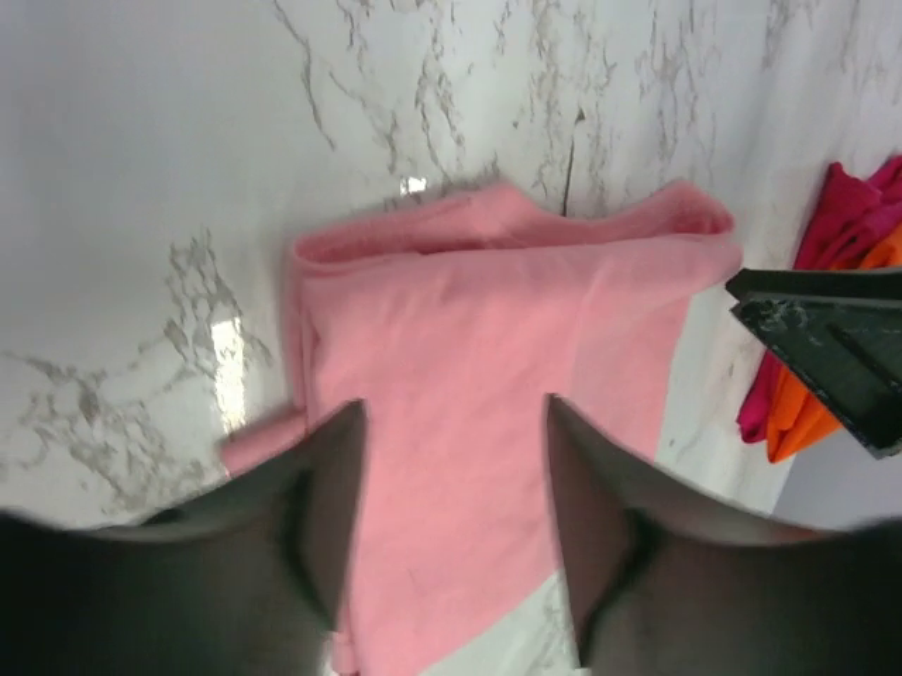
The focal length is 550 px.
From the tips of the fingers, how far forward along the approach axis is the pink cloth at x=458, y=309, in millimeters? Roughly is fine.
45 millimeters.

